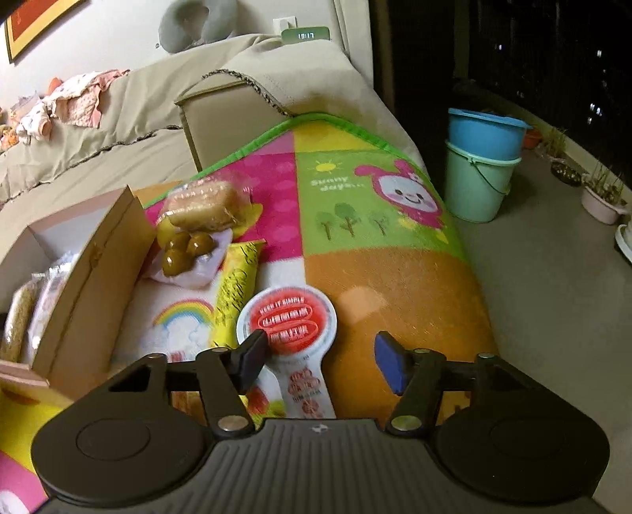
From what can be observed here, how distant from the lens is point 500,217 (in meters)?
1.097

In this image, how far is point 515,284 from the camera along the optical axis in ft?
2.798

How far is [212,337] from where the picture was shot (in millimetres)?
169

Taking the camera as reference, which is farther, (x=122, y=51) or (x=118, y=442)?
(x=122, y=51)

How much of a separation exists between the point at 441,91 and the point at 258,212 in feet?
2.588

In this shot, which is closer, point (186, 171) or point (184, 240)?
point (184, 240)

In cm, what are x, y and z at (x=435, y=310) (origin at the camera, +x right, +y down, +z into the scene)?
(8.0, 3.1, 19.4)

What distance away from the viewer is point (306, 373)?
0.135 metres

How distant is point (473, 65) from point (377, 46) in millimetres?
2795

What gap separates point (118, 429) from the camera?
0.045 metres

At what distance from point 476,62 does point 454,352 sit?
11.023 ft

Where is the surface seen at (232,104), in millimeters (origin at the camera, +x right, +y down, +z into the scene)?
(-113, -207, 324)

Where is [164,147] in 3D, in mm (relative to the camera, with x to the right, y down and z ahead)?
(-441, -336, 699)

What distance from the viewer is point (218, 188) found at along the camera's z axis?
10.19 inches

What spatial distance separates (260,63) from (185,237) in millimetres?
274

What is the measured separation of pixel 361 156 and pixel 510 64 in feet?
9.314

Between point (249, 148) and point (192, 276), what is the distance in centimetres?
20.9

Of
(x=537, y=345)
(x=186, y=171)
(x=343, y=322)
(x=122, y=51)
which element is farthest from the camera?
(x=122, y=51)

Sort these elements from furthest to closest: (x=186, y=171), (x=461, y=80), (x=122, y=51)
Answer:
(x=461, y=80) → (x=122, y=51) → (x=186, y=171)

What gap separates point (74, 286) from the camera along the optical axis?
15.1 centimetres

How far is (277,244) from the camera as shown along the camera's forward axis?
0.248 metres

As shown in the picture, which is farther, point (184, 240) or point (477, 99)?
point (477, 99)

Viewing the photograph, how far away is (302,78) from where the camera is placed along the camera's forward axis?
303 millimetres
